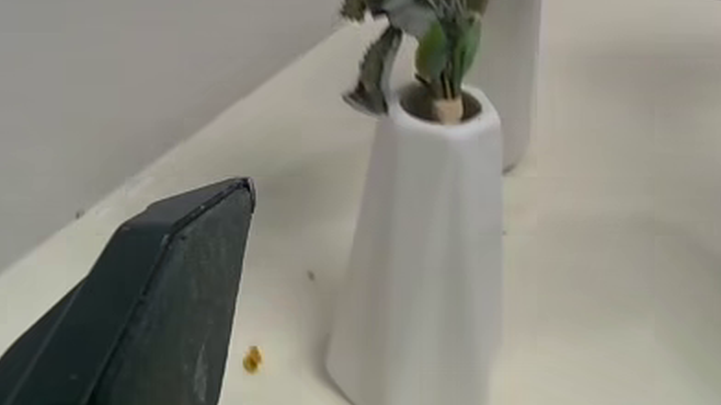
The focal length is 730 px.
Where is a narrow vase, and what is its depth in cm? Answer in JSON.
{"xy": [420, 267], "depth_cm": 27.9}
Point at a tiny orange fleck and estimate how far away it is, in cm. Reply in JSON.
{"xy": [252, 359], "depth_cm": 33.5}
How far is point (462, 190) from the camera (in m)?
0.269
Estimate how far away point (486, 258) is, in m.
0.293
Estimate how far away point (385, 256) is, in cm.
28.5
